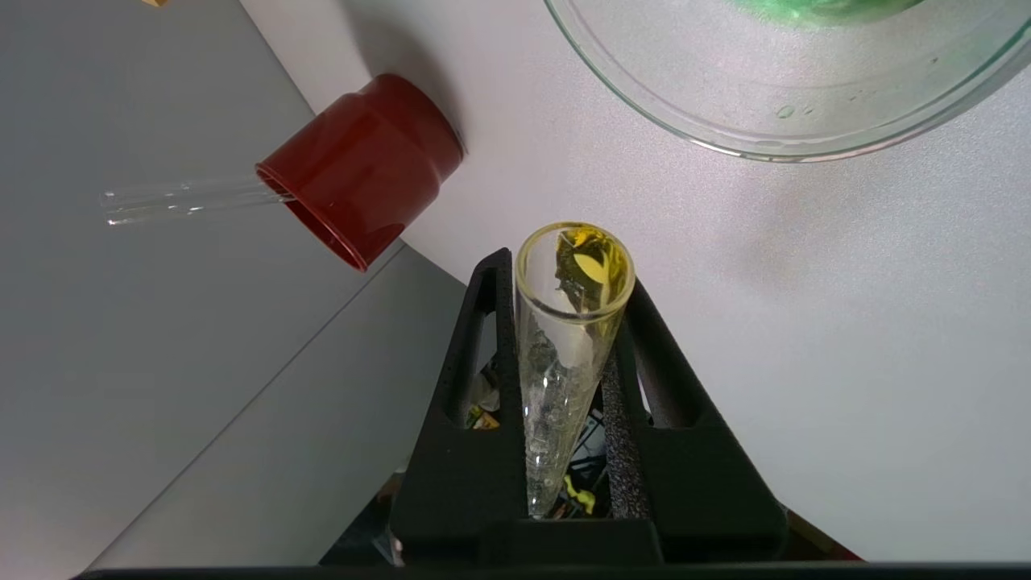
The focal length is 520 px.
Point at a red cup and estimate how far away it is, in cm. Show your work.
Location: (363, 166)
Edge pixels: (319, 114), (418, 213)
Size in pixels = √((418 - 319)² + (213 - 114)²) = 140 px
Real size ≈ 7.5 cm
Distance = focal length · real size / size in pixels = 520 · 7.5 / 140 = 27.9 cm
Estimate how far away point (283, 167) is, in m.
0.26
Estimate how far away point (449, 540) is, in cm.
6.7
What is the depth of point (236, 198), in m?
0.45
